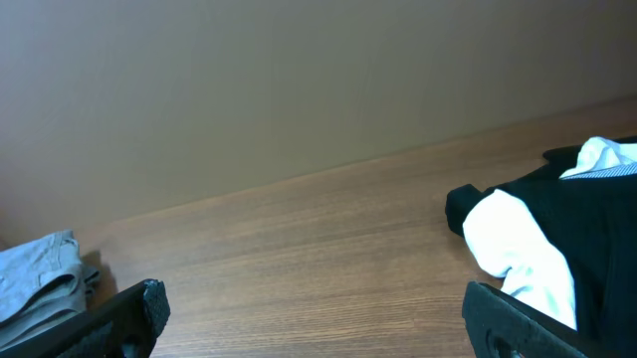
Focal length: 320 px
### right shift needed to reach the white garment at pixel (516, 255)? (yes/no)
Yes

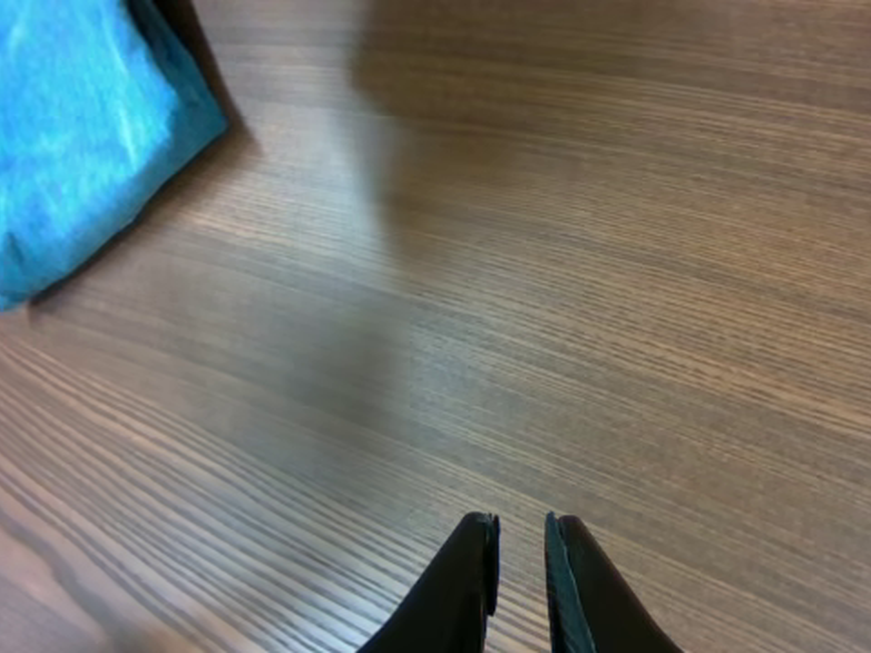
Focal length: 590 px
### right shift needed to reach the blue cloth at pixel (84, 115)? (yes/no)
No

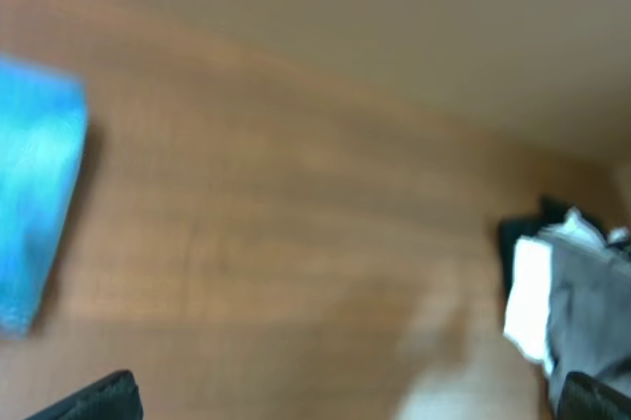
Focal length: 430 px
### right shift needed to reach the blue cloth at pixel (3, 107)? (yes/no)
No

